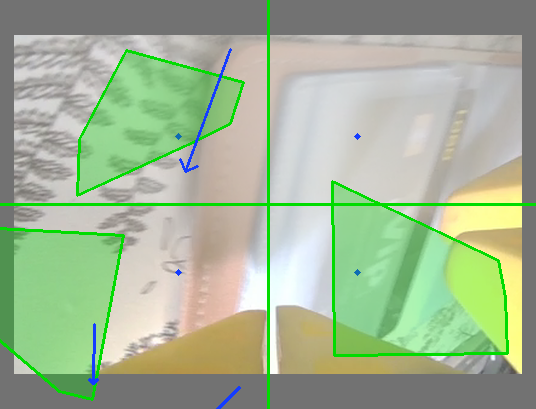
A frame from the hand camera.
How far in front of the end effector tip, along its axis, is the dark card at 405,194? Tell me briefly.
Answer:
The dark card at 405,194: 4.3 cm.
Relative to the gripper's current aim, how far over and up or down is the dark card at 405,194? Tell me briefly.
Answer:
Move 3.7 cm to the right and 0.7 cm up.
